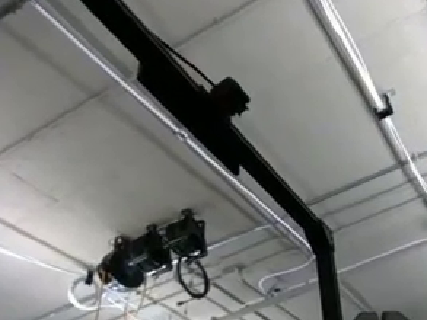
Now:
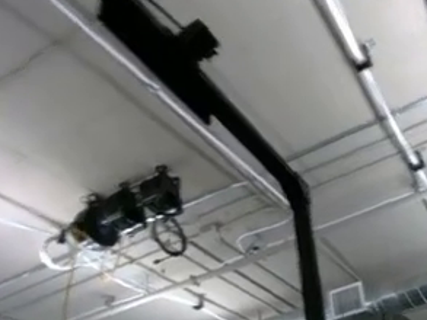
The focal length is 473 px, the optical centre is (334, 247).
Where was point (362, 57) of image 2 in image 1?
[383, 106]
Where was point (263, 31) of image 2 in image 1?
[287, 82]
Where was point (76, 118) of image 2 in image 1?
[108, 164]
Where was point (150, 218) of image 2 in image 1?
[175, 260]
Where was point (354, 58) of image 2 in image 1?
[376, 107]
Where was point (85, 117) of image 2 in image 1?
[116, 163]
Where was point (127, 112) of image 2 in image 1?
[156, 159]
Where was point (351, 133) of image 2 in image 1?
[373, 177]
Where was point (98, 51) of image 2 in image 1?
[132, 102]
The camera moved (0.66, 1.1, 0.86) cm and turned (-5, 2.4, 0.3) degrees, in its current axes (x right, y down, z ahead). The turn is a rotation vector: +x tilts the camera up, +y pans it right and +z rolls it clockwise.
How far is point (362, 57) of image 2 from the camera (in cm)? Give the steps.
Same point in image 1: (383, 106)
Lens distortion: small
Corrected for the turn = (383, 106) rotated by (5, -2.4, -0.3) degrees = (363, 60)
Shift in y = 60 − 57 = 3 px, too small to triangulate
Depth ≈ 232.2 cm
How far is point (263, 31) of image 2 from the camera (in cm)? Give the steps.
Same point in image 1: (287, 82)
Lens distortion: small
Corrected for the turn = (287, 82) rotated by (5, -2.4, -0.3) degrees = (264, 33)
Shift in y = 33 − 31 = 2 px, too small to triangulate
Depth ≈ 212.7 cm
